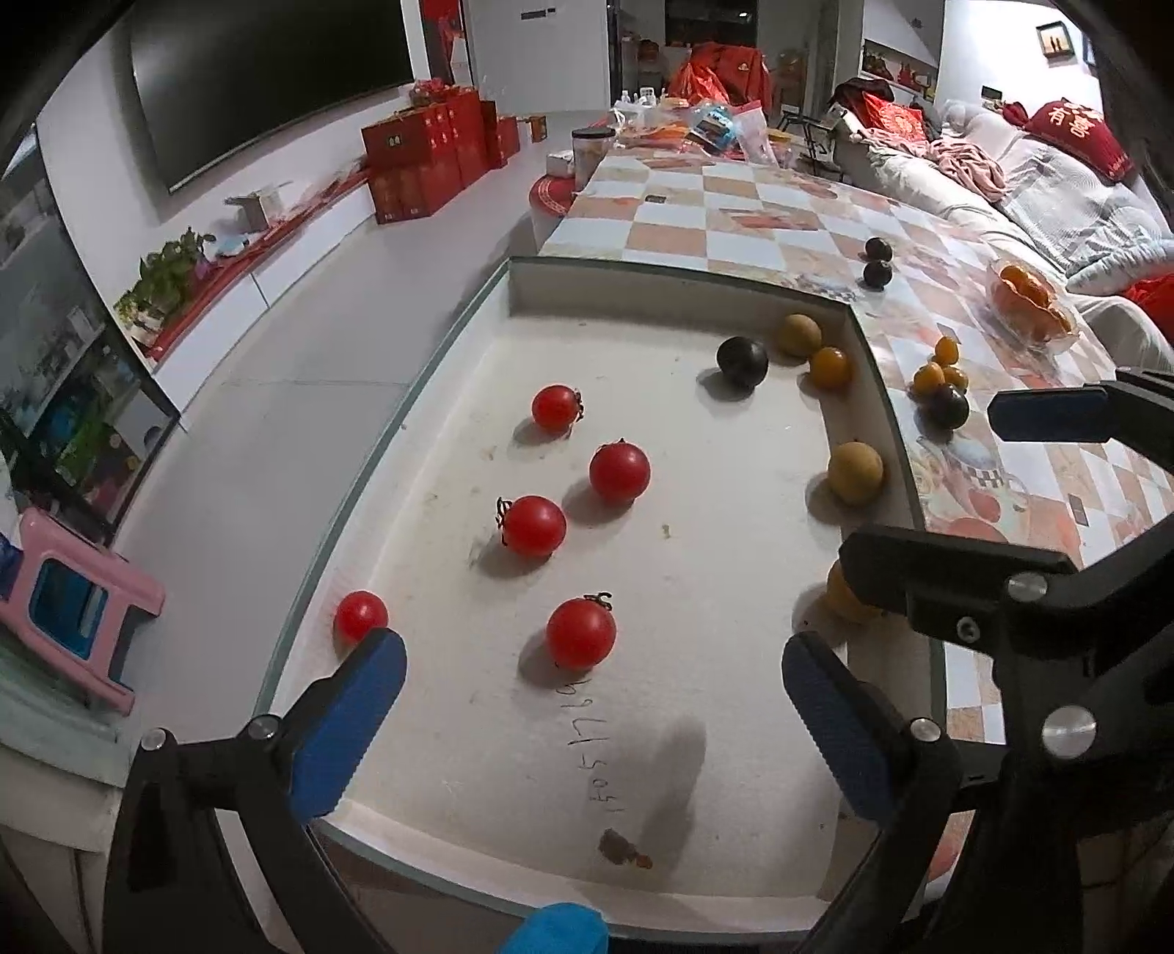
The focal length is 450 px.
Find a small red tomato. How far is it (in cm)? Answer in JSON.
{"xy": [580, 630], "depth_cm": 13.2}
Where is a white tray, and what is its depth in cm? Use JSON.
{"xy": [483, 789], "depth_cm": 12.1}
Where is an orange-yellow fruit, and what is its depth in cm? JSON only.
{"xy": [829, 365], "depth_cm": 21.0}
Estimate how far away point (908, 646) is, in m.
0.124
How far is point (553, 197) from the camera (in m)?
0.885
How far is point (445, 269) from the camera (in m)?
1.429
